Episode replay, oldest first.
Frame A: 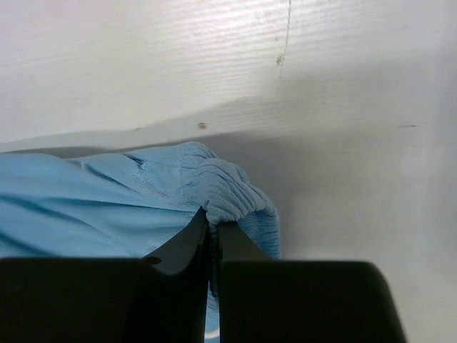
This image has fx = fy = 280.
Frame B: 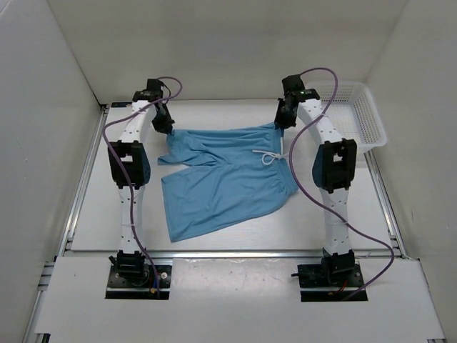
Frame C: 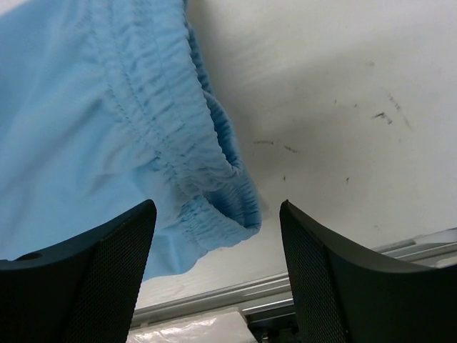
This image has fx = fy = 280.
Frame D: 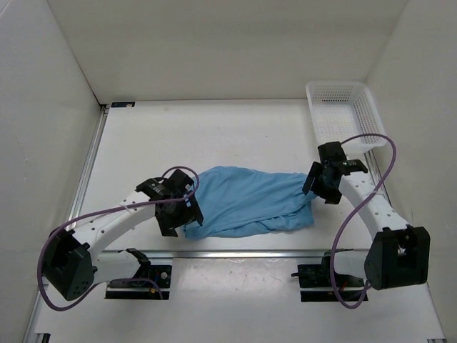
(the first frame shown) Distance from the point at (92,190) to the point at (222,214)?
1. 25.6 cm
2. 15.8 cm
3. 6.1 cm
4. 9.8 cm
2
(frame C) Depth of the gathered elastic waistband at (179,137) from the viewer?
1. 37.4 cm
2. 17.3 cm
2
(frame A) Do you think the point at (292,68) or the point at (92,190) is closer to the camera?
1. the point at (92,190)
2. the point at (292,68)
2
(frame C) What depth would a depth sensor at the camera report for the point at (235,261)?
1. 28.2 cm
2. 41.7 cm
1
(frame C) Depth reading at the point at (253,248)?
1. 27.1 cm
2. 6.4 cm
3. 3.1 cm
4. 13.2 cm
1
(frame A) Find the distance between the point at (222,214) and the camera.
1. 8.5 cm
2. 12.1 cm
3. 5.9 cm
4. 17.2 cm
2
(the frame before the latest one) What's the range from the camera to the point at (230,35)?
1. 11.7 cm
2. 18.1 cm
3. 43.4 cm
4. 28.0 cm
2
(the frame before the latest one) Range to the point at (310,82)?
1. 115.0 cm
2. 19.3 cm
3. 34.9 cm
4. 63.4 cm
2
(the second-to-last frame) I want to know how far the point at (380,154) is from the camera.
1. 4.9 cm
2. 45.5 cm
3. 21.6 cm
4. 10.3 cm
3
